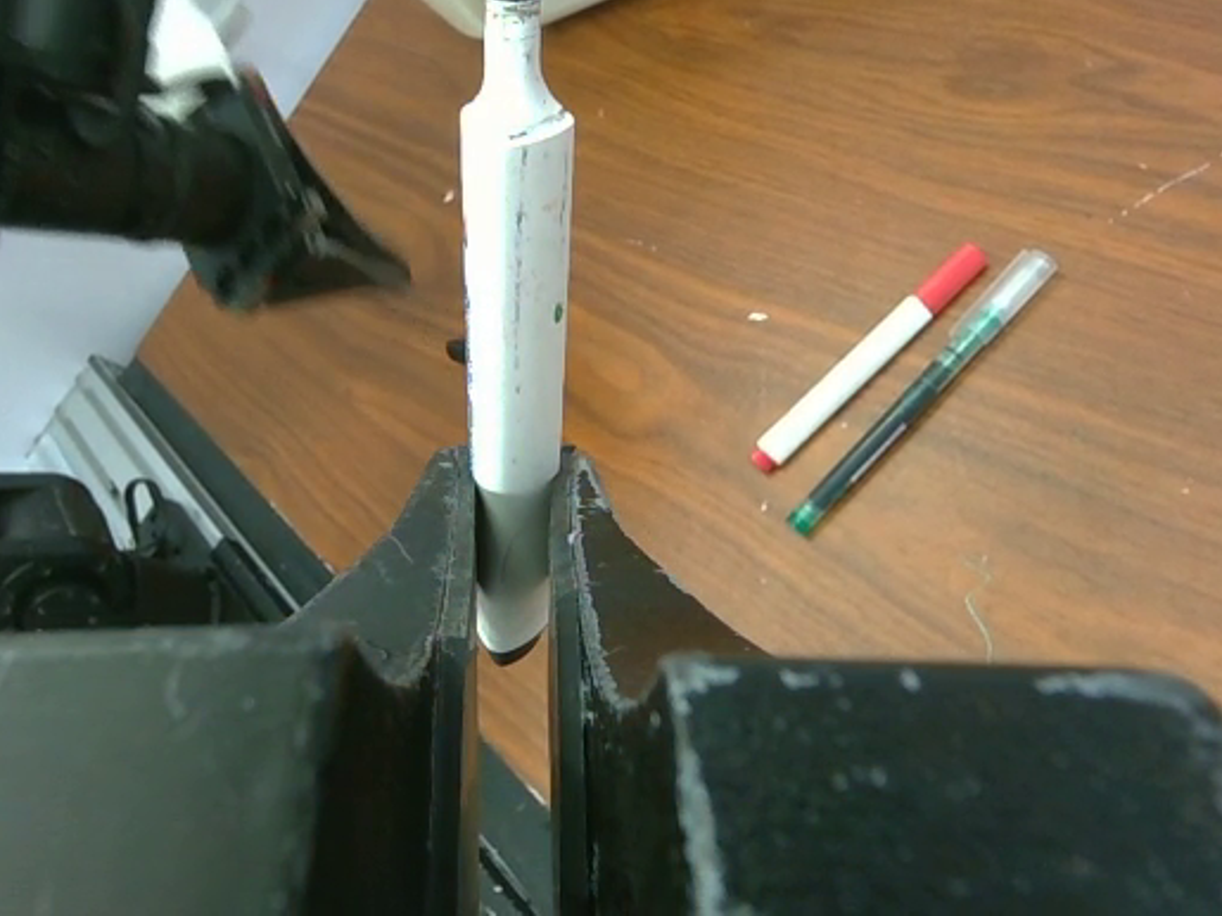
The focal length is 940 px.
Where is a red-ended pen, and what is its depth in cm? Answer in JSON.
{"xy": [919, 309], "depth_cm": 37.3}
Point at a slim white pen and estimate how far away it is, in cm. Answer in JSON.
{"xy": [518, 131], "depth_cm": 9.9}
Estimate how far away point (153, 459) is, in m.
0.646
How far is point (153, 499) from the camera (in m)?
0.615
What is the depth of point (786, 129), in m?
0.453
